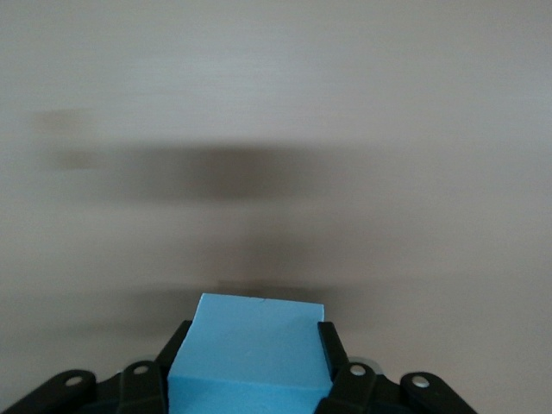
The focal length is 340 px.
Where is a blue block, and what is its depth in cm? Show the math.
Location: (250, 357)
Edges: (177, 354), (323, 354)
Size in pixels = 323 - 177 = 146 px
True size ≈ 5.7 cm
Depth = focal length · true size / size in pixels = 340 · 5.7 / 146 = 13.3 cm
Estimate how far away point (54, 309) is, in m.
0.177
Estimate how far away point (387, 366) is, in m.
0.210
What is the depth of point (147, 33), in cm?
14.7
